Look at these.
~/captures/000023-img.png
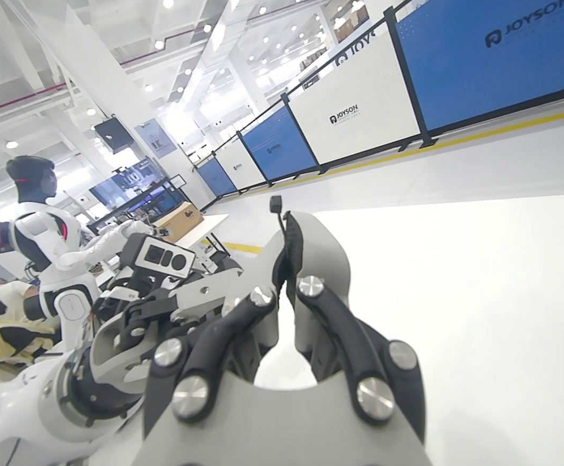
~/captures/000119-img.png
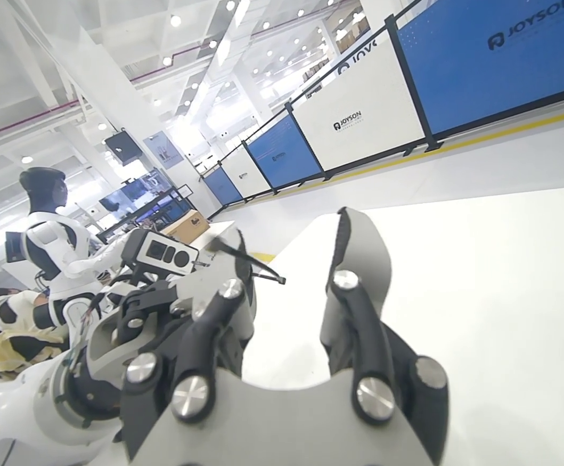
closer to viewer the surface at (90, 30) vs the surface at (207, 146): the surface at (90, 30)
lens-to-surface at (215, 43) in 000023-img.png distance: 511 centimeters
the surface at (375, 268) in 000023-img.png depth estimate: 41 centimeters
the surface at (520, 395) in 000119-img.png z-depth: 19 centimeters
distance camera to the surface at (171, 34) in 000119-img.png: 500 centimeters
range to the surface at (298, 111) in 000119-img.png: 283 centimeters
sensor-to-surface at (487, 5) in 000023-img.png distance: 145 centimeters
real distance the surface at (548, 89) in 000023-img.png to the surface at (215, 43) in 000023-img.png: 568 centimeters
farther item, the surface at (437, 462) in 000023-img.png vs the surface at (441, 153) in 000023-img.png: the surface at (441, 153) in 000023-img.png
